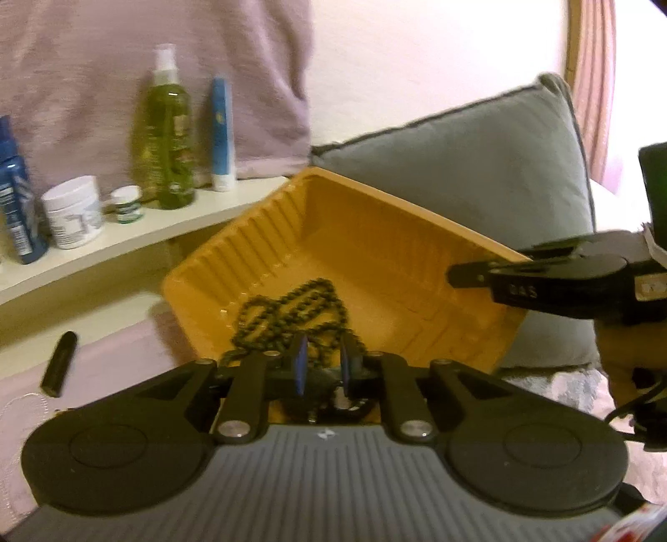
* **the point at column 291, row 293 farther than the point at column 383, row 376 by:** 172mm.
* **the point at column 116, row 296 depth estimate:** 270mm.
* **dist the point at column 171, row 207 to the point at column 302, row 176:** 141mm.
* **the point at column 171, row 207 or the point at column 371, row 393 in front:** The point at column 371, row 393.
